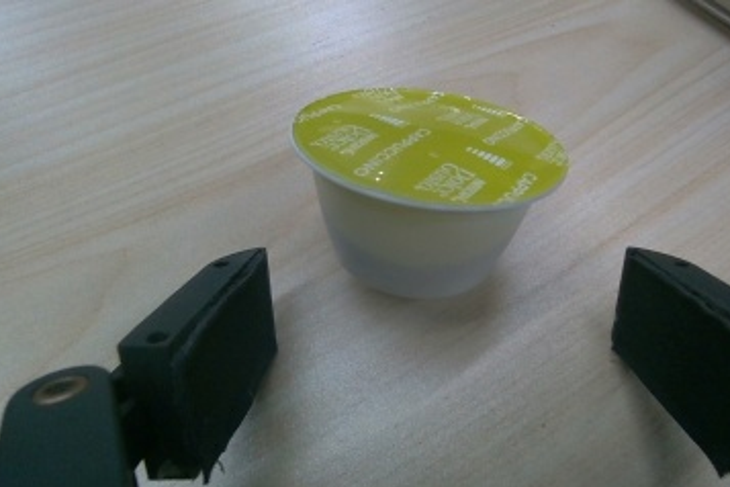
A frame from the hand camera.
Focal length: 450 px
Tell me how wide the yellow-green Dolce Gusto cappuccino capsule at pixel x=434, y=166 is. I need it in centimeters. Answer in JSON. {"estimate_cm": 4.3}
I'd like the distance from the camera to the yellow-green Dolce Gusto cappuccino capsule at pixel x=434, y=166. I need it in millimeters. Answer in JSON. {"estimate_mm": 79}
